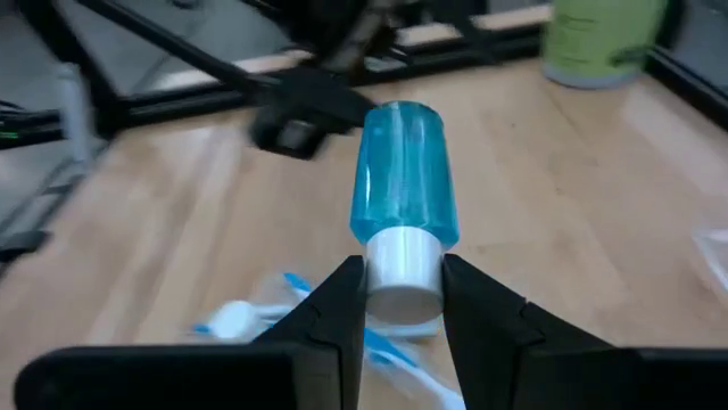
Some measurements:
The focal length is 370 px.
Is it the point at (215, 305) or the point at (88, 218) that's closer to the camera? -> The point at (215, 305).
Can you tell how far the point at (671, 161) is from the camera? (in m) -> 0.329 m.
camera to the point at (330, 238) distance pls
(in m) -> 0.335 m.
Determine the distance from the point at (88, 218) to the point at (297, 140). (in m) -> 0.335 m.
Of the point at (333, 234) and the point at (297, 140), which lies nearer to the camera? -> The point at (297, 140).
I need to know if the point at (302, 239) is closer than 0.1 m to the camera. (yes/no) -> No.
